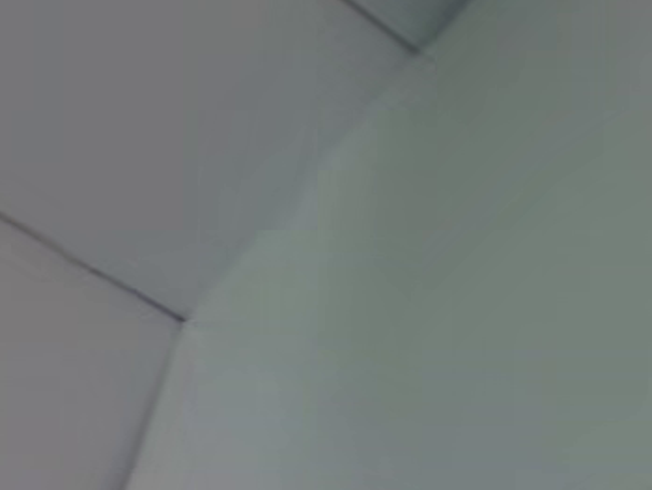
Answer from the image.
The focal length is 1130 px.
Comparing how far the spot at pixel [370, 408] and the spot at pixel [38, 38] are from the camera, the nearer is the spot at pixel [370, 408].
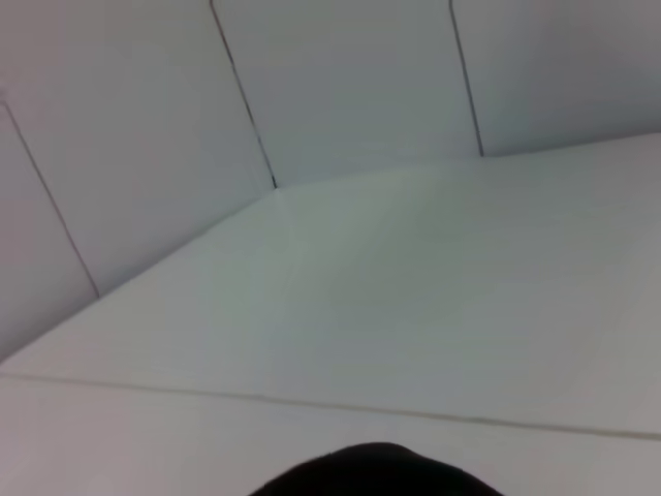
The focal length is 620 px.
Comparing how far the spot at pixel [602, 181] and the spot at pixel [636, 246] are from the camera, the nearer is the spot at pixel [636, 246].
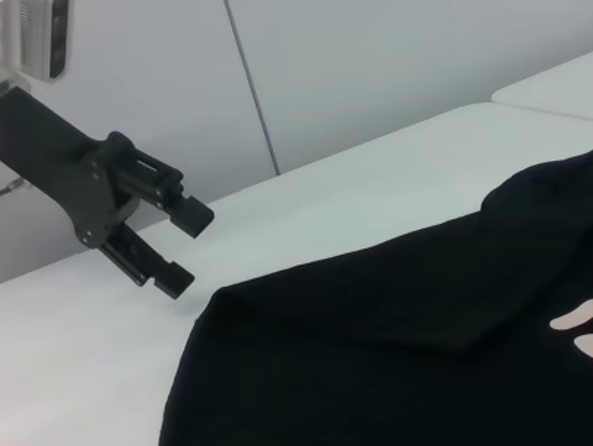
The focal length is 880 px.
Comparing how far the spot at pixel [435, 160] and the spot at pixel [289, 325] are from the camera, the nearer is the spot at pixel [289, 325].
